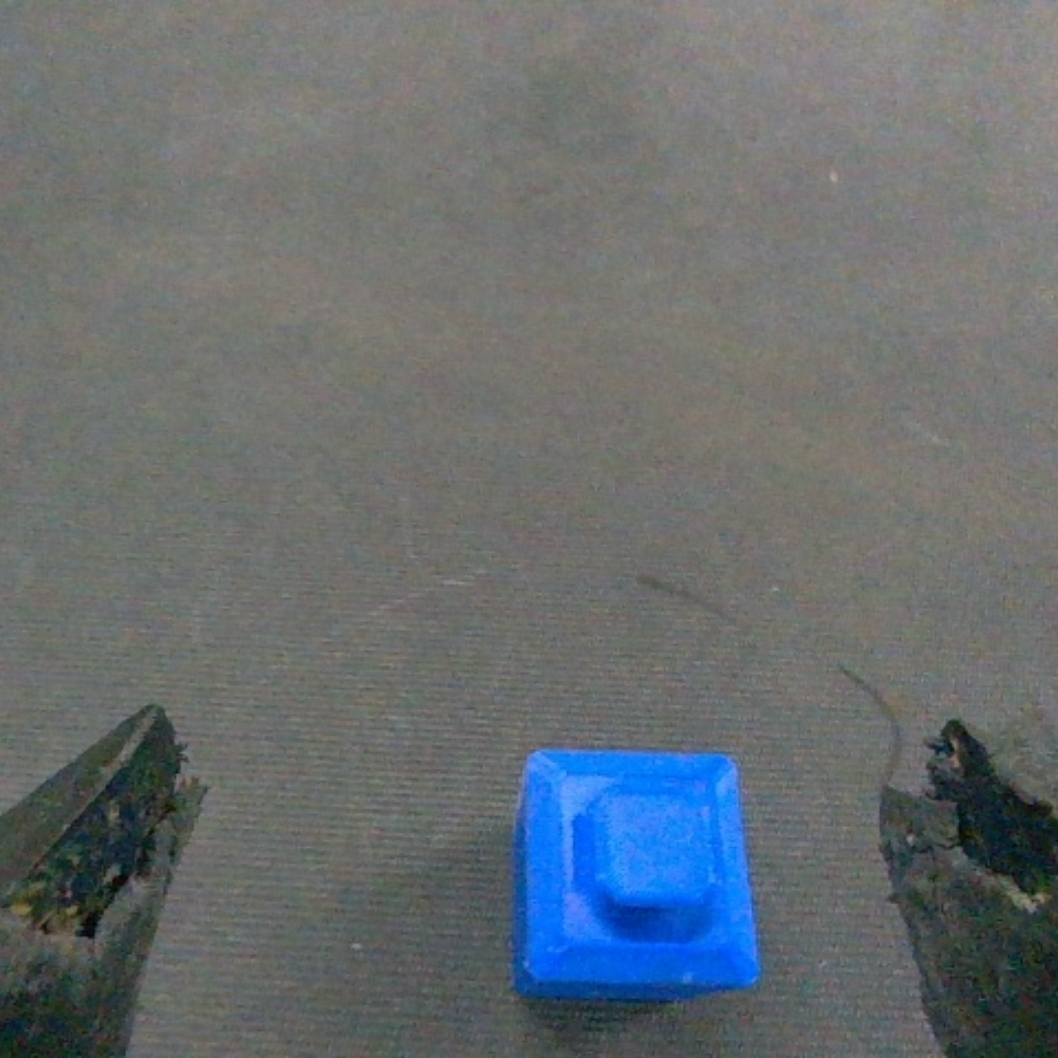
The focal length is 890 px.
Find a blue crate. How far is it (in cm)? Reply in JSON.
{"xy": [633, 904], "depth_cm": 17.1}
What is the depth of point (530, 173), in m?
0.435
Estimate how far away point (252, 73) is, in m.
0.475
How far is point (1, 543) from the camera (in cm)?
30.2
